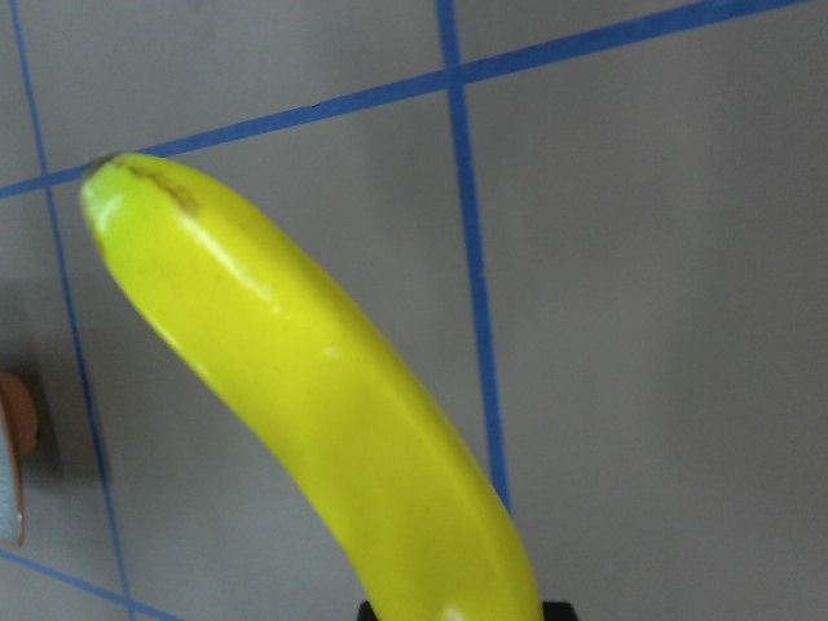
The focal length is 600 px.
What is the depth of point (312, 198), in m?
0.398
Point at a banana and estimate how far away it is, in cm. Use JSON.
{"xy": [251, 313], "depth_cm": 12.9}
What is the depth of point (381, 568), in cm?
13.4
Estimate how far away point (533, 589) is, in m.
0.135
